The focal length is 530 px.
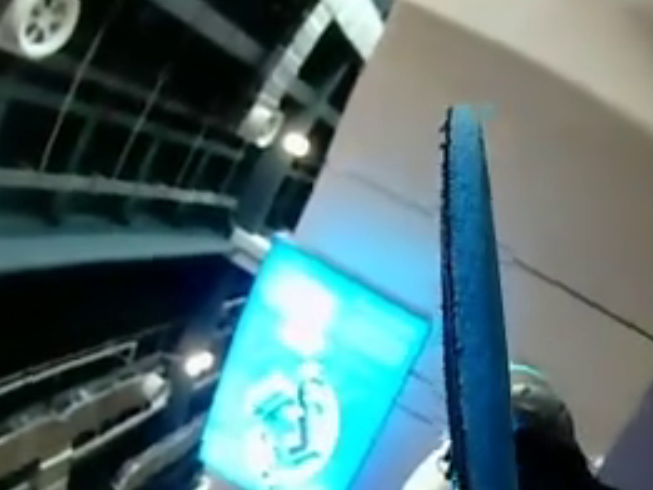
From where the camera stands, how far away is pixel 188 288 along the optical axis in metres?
7.38

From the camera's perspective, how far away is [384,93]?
1.87 m

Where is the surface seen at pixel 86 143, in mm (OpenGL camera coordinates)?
(-2585, 1110, -5083)

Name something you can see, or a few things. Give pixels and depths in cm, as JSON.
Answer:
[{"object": "insole", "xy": [474, 323], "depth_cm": 8.0}]

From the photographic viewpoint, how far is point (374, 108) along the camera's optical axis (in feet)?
6.28

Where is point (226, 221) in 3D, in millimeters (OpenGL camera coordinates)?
(-1460, 367, -7550)

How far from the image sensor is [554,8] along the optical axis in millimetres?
1564

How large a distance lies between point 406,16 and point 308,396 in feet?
4.51

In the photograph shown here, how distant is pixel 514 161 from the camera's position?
5.671 ft

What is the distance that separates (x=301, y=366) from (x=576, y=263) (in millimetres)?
1076

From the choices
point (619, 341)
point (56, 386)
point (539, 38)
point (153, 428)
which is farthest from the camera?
point (153, 428)

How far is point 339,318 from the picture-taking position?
5.881 ft

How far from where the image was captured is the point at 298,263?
1.82 meters

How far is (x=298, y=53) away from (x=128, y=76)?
2.26m

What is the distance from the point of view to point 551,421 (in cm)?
36.4

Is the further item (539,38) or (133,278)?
(133,278)

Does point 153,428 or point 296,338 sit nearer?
point 296,338

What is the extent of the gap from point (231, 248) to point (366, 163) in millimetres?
5462
